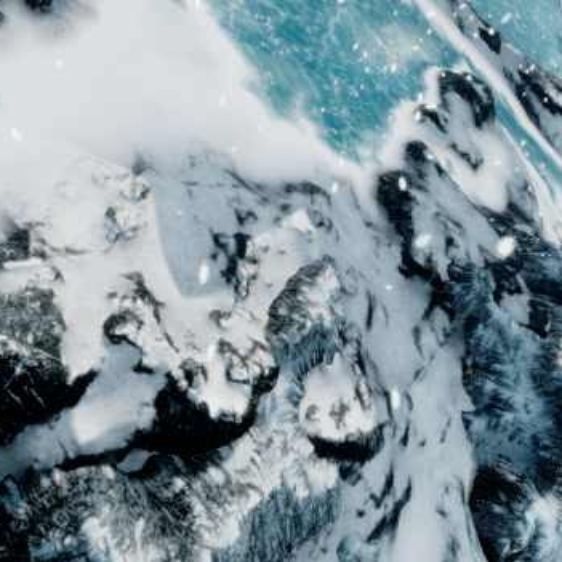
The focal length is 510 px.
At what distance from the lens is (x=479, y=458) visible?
555 centimetres

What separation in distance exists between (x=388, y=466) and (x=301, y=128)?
3.64 m

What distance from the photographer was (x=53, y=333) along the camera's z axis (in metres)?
2.93

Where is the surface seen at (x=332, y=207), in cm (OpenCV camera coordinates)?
(55, -80, 531)

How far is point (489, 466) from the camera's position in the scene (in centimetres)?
550

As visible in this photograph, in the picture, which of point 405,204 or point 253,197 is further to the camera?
point 405,204

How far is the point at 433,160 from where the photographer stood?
6944 mm

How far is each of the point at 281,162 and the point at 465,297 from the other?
2.56 metres

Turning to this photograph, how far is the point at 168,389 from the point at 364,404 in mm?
1749

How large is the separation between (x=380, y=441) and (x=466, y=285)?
221 centimetres

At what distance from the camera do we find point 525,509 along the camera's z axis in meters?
5.11

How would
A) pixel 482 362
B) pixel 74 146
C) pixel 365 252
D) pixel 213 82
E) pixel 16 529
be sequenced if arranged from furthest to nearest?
pixel 482 362 > pixel 365 252 > pixel 213 82 > pixel 74 146 > pixel 16 529

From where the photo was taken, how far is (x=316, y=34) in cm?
703

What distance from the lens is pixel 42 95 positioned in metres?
3.95

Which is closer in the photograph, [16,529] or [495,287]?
[16,529]

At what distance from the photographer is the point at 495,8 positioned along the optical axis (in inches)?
561

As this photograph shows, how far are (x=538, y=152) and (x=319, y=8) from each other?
684 cm

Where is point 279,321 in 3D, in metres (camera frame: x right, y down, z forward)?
(0.00, 0.29, 4.17)

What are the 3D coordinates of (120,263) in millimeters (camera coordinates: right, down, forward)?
(-1072, -144, 3547)

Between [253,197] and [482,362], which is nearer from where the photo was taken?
[253,197]

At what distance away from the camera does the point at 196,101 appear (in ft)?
15.8

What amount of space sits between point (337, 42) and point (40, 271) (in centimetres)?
598

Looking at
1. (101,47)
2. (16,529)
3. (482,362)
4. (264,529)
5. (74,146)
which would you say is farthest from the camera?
(482,362)
